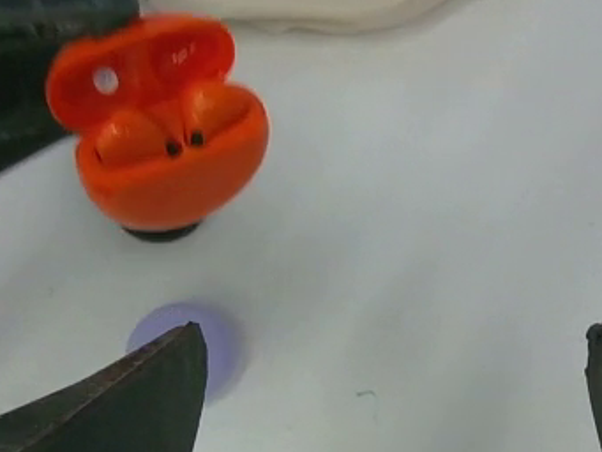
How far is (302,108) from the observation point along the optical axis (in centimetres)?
40.5

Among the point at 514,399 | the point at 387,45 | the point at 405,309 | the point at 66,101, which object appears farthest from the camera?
the point at 387,45

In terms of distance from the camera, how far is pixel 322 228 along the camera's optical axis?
0.371m

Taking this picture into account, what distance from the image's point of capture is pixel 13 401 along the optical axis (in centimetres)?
34.0

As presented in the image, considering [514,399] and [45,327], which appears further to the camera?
[45,327]

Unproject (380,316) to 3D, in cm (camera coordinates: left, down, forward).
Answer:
(-4.1, 4.6, 34.8)

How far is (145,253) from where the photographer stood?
37.0 centimetres

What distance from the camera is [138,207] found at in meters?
0.176

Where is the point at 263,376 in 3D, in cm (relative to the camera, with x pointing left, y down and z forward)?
(1.7, 7.3, 33.8)

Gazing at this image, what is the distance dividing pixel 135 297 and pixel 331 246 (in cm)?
10.2

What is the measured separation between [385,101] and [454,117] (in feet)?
0.136

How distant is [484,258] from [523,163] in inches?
2.58

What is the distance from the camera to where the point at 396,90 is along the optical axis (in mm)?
407

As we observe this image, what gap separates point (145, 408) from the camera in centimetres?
11.7

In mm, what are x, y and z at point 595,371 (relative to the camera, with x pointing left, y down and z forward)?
(-61, 30, 135)

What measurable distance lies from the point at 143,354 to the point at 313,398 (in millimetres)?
216

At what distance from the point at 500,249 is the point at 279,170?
128mm

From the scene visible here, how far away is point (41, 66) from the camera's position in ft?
0.614

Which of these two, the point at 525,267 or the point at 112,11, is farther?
the point at 525,267

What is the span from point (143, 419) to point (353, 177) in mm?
279

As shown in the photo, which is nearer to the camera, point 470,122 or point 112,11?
point 112,11

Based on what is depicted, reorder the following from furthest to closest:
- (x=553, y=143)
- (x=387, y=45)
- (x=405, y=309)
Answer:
(x=387, y=45) → (x=553, y=143) → (x=405, y=309)

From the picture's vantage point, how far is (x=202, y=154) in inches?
6.78
